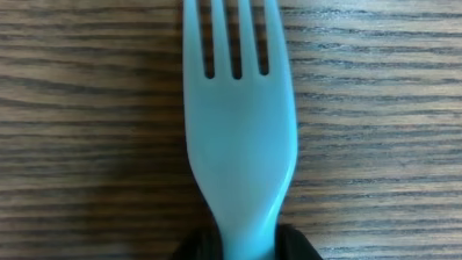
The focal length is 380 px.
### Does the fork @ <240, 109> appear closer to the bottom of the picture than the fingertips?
no

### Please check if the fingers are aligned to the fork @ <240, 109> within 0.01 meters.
no

